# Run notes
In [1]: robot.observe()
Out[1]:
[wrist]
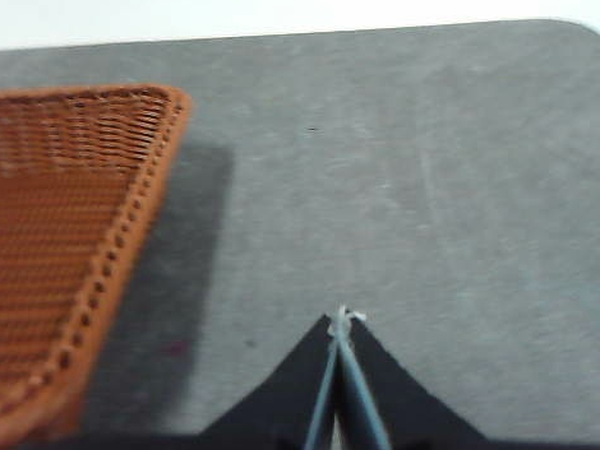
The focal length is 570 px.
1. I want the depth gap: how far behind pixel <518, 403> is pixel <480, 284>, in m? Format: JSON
{"estimate_m": 0.066}
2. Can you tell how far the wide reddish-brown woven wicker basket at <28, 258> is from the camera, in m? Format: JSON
{"estimate_m": 0.350}
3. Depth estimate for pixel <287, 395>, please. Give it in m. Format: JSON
{"estimate_m": 0.090}
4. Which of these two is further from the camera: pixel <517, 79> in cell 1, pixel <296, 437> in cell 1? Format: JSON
{"estimate": "pixel <517, 79> in cell 1"}
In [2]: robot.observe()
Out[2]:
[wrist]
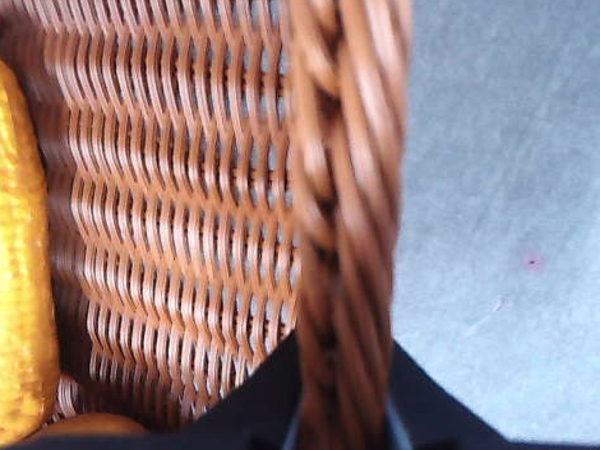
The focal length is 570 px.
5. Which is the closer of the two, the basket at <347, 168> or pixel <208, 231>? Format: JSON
{"estimate": "basket at <347, 168>"}
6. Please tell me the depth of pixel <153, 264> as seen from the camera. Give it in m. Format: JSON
{"estimate_m": 0.191}
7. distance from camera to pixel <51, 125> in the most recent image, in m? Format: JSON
{"estimate_m": 0.203}
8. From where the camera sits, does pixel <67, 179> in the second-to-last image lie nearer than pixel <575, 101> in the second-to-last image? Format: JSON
{"estimate": true}
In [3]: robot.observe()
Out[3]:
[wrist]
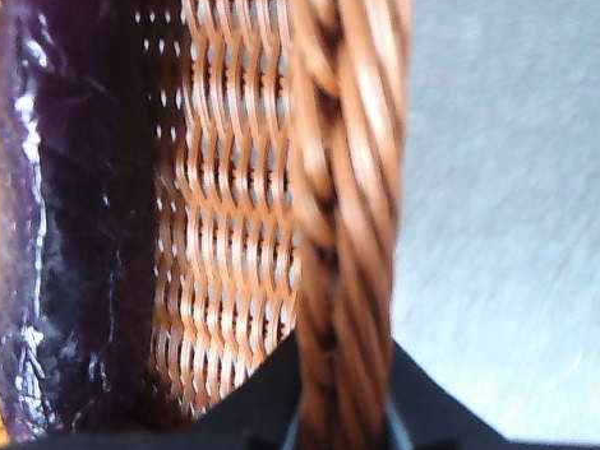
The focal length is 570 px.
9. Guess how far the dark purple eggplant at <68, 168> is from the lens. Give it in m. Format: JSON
{"estimate_m": 0.161}
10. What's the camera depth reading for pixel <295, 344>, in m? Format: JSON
{"estimate_m": 0.111}
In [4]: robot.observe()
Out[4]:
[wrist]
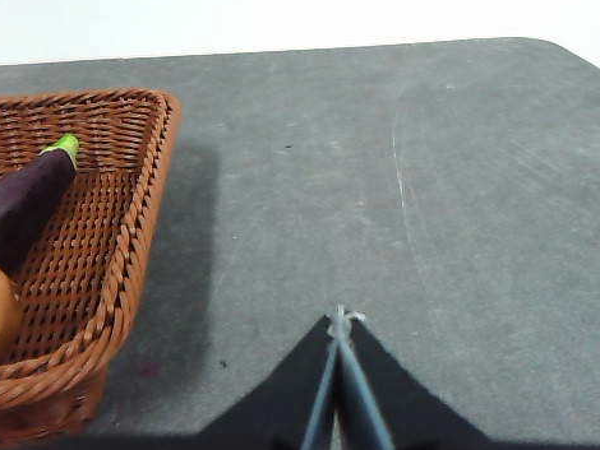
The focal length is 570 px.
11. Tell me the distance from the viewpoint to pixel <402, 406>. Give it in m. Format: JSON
{"estimate_m": 0.087}
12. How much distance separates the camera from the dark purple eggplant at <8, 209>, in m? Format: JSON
{"estimate_m": 0.334}
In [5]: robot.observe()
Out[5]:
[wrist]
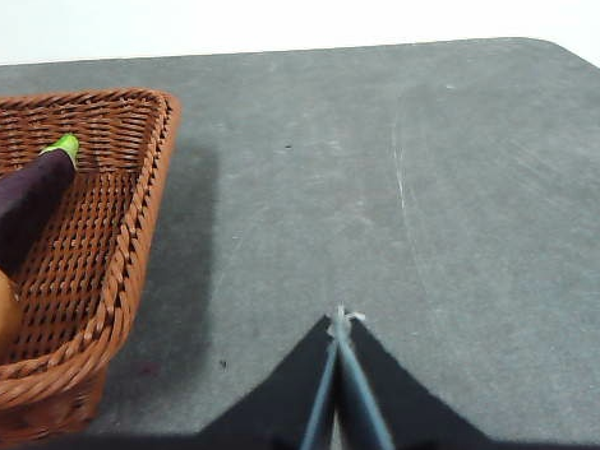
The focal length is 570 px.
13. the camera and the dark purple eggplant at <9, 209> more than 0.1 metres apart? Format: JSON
{"estimate": true}
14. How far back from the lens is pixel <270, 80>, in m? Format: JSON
{"estimate_m": 0.654}
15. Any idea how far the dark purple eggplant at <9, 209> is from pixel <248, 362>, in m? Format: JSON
{"estimate_m": 0.161}
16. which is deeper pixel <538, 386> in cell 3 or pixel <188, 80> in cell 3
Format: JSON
{"estimate": "pixel <538, 386> in cell 3"}
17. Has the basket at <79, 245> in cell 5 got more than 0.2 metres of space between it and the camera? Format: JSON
{"estimate": true}
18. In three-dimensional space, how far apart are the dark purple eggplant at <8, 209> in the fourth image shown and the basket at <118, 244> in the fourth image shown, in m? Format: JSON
{"estimate_m": 0.098}
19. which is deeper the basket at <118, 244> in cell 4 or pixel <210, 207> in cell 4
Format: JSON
{"estimate": "pixel <210, 207> in cell 4"}
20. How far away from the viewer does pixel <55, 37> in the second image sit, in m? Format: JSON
{"estimate_m": 0.196}
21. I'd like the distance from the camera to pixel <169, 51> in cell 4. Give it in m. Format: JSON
{"estimate_m": 0.728}
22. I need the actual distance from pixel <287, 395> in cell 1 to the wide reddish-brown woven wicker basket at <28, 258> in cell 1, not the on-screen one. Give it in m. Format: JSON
{"estimate_m": 0.302}
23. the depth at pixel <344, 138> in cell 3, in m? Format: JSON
{"estimate_m": 0.080}
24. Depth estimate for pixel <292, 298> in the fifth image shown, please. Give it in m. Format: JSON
{"estimate_m": 0.336}
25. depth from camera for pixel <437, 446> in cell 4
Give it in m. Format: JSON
{"estimate_m": 0.057}
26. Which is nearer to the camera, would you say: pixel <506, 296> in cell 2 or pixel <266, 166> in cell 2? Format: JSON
{"estimate": "pixel <266, 166> in cell 2"}
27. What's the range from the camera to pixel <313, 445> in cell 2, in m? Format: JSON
{"estimate_m": 0.096}
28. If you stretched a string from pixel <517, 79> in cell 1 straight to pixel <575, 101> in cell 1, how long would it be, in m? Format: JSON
{"estimate_m": 0.073}
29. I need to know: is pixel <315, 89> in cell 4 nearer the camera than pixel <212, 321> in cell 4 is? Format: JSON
{"estimate": false}
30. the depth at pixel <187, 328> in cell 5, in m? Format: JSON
{"estimate_m": 0.319}
